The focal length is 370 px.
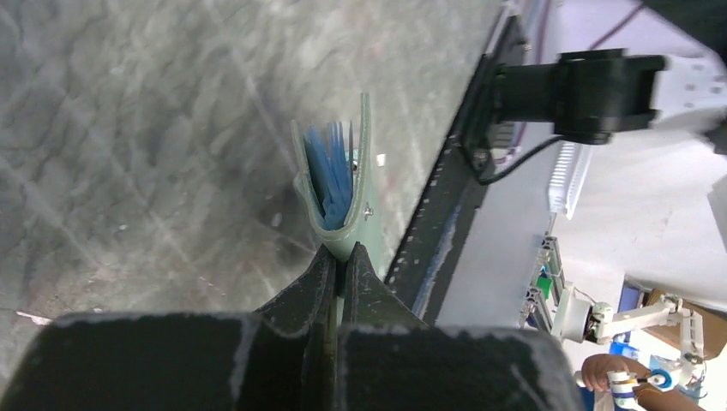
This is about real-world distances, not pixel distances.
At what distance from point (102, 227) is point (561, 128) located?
39.7cm

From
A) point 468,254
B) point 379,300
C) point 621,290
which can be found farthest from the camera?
point 621,290

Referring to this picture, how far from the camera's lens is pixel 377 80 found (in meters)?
0.27

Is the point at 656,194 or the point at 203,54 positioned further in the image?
the point at 656,194

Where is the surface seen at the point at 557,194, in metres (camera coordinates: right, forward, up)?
(0.396, 0.748, 0.026)

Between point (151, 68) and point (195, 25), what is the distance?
0.099 ft

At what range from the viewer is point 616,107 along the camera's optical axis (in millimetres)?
337

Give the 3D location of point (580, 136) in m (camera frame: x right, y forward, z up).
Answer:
(0.219, 0.369, 0.072)

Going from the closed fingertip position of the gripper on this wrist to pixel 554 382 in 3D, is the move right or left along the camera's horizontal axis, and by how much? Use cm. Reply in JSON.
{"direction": "right", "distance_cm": 2.2}

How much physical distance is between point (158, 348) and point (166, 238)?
0.16 metres

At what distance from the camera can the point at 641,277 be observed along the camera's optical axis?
200.1cm

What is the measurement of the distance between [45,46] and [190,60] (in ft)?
0.17

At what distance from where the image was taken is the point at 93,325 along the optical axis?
0.03 meters

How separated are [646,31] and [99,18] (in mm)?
739

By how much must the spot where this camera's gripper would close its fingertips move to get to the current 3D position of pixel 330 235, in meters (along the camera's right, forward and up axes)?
(-0.004, -0.032, 0.009)

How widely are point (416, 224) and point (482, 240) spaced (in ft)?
0.60

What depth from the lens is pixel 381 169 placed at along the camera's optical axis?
0.29 meters

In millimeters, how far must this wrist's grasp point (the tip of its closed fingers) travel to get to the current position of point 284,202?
87

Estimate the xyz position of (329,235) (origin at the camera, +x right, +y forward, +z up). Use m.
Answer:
(-0.010, 0.118, -0.009)

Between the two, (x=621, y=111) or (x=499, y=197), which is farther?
(x=499, y=197)

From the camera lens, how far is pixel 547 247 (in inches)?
30.85

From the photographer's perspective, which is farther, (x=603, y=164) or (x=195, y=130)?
(x=603, y=164)

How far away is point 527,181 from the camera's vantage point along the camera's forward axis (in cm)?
61.9

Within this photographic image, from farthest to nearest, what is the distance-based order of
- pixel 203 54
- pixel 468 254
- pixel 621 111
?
pixel 468 254
pixel 621 111
pixel 203 54

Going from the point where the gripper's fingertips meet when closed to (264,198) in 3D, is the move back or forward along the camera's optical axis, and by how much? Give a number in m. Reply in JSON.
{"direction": "forward", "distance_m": 0.062}

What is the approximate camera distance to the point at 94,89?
0.14 meters

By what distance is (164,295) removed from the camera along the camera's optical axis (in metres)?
0.17
